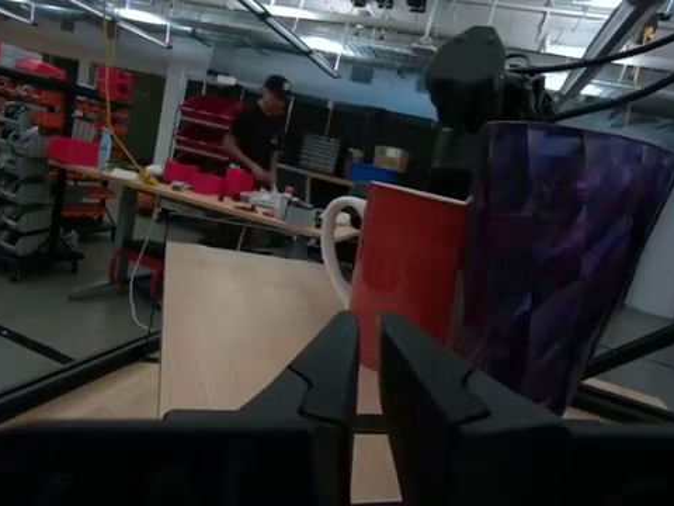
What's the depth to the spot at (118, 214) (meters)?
It's about 3.450 m away.

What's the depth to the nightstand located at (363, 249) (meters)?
I don't see the nightstand anywhere in the frame.

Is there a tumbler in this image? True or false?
true

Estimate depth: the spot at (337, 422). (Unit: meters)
0.059 m or so.

